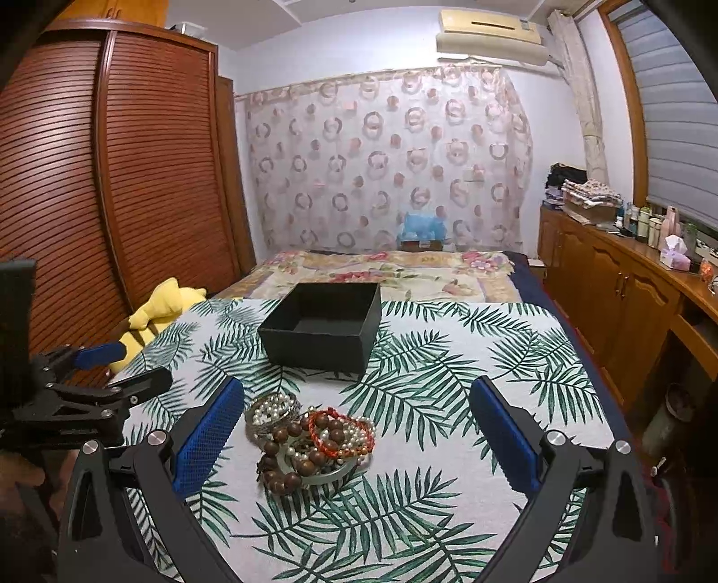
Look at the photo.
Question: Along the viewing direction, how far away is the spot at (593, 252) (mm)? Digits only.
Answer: 1100

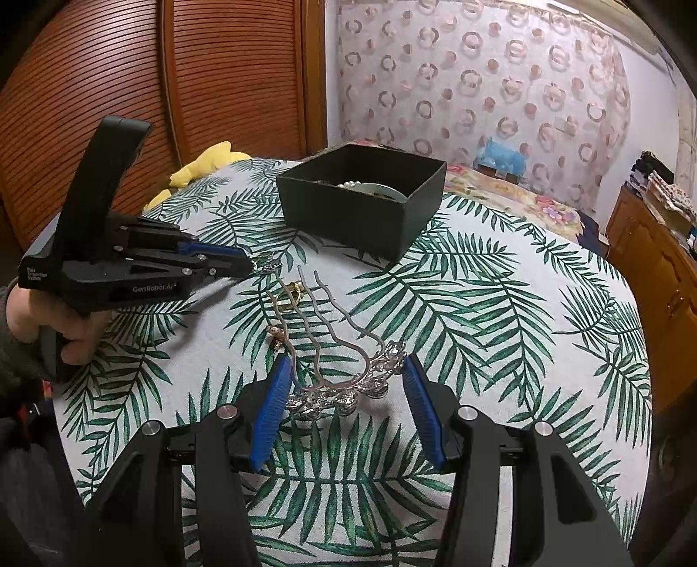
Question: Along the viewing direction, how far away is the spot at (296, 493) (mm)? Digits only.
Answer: 105

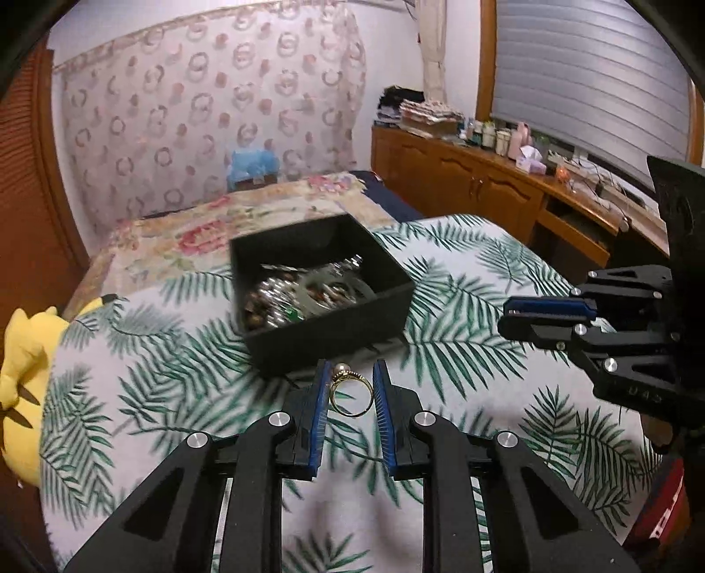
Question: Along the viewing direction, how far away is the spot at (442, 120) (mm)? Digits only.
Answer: 1342

